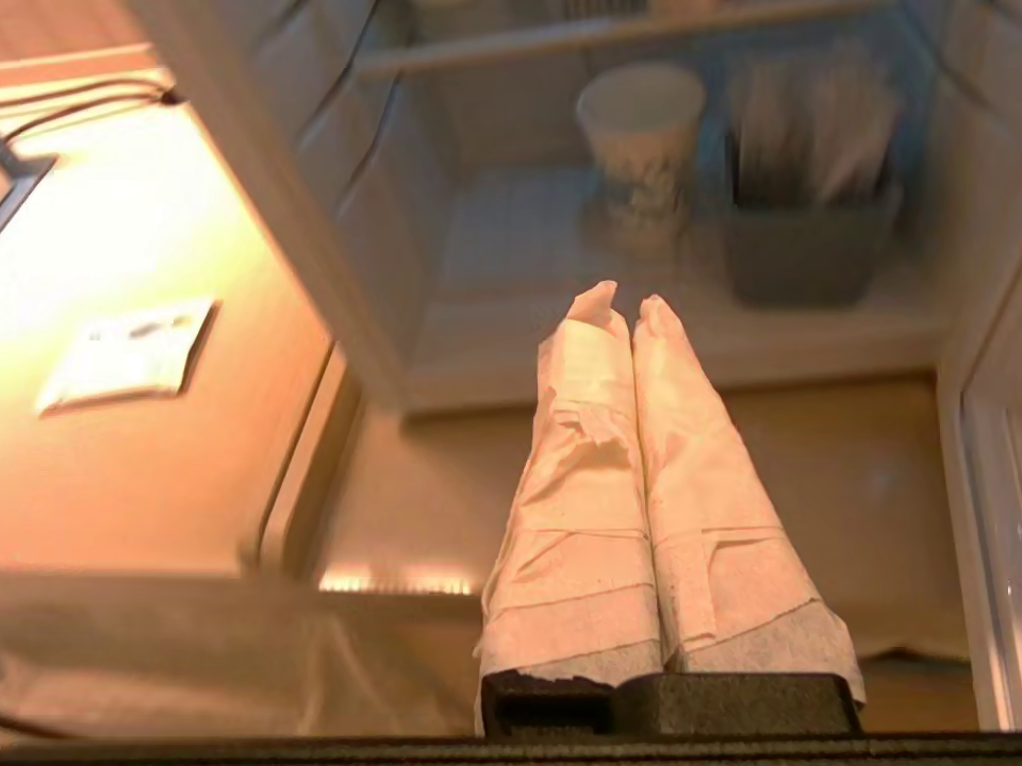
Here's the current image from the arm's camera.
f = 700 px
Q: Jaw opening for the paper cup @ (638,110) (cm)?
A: 6.3 centimeters
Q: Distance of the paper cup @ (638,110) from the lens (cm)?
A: 40.5 centimeters
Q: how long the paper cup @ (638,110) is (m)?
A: 0.097 meters
